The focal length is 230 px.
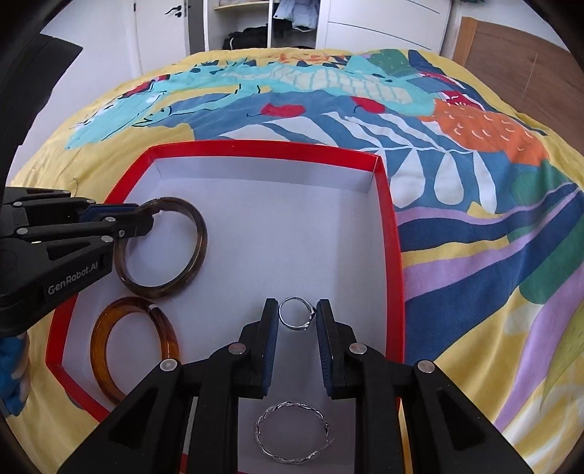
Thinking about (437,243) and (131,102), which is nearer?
(437,243)

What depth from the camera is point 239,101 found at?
0.925ft

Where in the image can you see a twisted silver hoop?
[292,434]

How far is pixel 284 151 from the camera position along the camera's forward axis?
0.512 ft

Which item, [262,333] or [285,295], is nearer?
[262,333]

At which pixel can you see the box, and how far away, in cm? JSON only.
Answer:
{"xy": [390, 255], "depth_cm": 11.2}

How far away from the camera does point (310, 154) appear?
6.10 inches

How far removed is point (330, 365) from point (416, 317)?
2.69 inches

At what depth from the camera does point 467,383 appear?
8.3 centimetres

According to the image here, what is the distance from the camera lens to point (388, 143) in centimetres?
22.3

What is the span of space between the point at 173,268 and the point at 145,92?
59.3cm

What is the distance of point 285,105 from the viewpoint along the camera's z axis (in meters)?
0.274

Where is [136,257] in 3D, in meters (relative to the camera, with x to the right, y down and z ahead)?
(-0.117, 0.006, 0.134)

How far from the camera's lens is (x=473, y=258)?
0.132 metres

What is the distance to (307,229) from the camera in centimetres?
15.3

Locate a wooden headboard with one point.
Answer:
(511,54)

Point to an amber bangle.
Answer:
[100,346]

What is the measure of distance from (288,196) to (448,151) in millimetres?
226

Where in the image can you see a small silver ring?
[295, 318]

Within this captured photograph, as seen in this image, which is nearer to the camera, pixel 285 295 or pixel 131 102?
pixel 285 295

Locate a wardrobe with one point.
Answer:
(277, 22)

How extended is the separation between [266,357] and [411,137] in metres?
0.293

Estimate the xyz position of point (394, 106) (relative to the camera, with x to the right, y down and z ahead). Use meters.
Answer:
(0.167, -0.247, 0.307)
